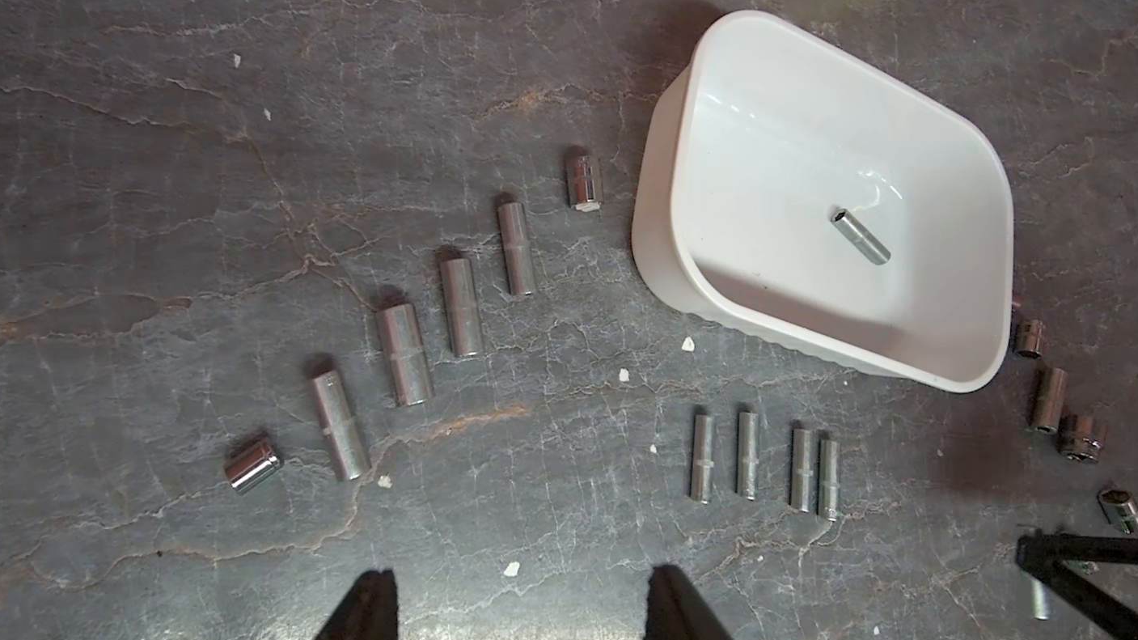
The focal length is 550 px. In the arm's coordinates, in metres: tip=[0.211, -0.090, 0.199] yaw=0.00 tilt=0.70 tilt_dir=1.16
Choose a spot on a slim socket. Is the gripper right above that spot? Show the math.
Slim socket: at (512, 214)
Spot straight below the gripper: (397, 457)
Offset right in the picture ≈ 0.056 m
Offset up in the picture ≈ 0.120 m
Picture right, in the arm's axes = (cos(yaw), sin(yaw)) = (cos(0.00), sin(0.00)) = (1.000, 0.000)
Picture up, in the arm's axes = (-sin(yaw), cos(yaw)) = (0.000, 1.000)
Move = offset right × picture right + offset up × picture up = 0.056 × (1.000, 0.000) + 0.120 × (0.000, 1.000) = (0.056, 0.120) m
Target = tip + move = (0.211, -0.090) + (0.056, 0.120) = (0.267, 0.030) m
Distance to move = √(0.056² + 0.120²) = 0.132 m
Lined up (within 0.02 m)? 0.132 ≥ 0.02, so no
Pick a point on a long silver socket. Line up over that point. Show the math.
Long silver socket: at (399, 318)
Spot straight below the gripper: (397, 457)
Offset right in the picture ≈ -0.004 m
Offset up in the picture ≈ 0.063 m
Picture right, in the arm's axes = (cos(yaw), sin(yaw)) = (cos(0.00), sin(0.00)) = (1.000, 0.000)
Picture up, in the arm's axes = (-sin(yaw), cos(yaw)) = (0.000, 1.000)
Move = offset right × picture right + offset up × picture up = -0.004 × (1.000, 0.000) + 0.063 × (0.000, 1.000) = (-0.004, 0.063) m
Target = tip + move = (0.211, -0.090) + (-0.004, 0.063) = (0.207, -0.027) m
Distance to move = √((-0.004)² + 0.063²) = 0.063 m
Already lined up (within 0.02 m)? 0.063 ≥ 0.02, so no
